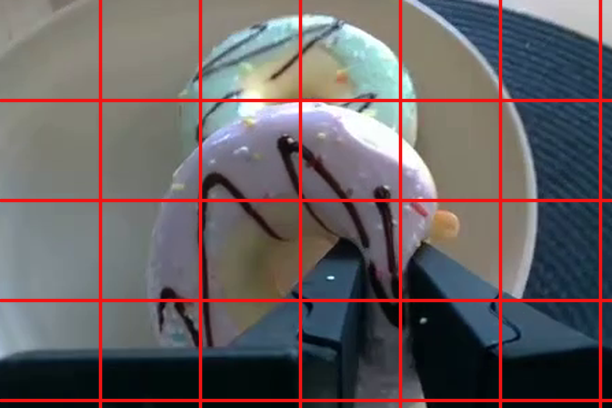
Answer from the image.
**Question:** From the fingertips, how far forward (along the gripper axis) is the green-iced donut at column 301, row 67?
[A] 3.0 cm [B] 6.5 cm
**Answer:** [B] 6.5 cm

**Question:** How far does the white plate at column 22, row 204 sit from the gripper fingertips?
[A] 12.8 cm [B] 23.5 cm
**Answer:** [A] 12.8 cm

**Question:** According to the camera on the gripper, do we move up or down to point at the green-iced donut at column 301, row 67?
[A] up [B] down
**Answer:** [A] up

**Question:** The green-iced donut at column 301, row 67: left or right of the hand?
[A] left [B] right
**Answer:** [A] left

